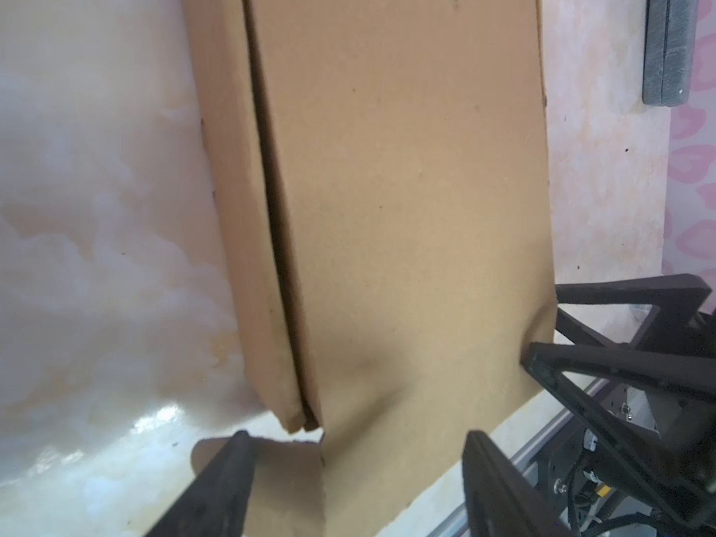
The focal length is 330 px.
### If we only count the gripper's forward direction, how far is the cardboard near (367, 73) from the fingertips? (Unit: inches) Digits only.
2.1

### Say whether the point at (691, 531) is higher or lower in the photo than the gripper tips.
Lower

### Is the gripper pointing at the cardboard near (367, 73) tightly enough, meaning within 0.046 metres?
No

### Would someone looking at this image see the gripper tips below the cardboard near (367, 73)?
Yes

